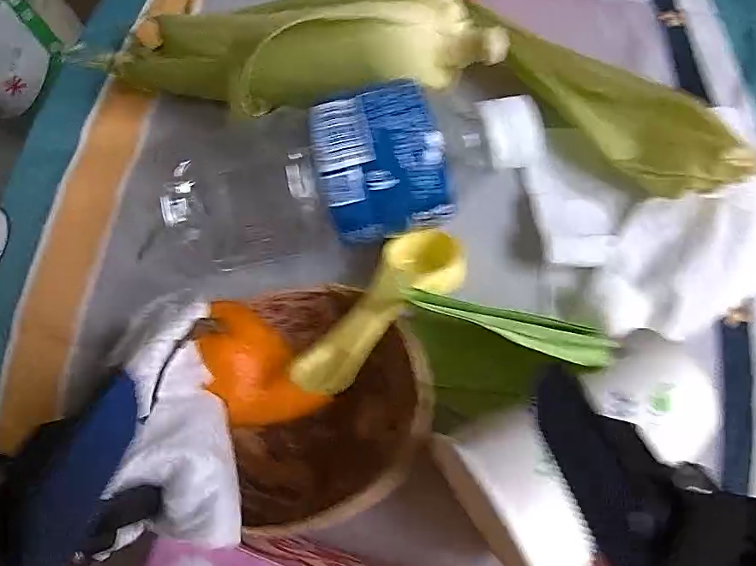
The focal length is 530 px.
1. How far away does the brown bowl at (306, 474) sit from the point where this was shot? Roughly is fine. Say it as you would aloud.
Nineteen centimetres
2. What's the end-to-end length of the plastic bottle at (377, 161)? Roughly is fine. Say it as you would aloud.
Sixteen centimetres
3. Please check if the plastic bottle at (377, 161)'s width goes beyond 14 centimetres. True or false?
False
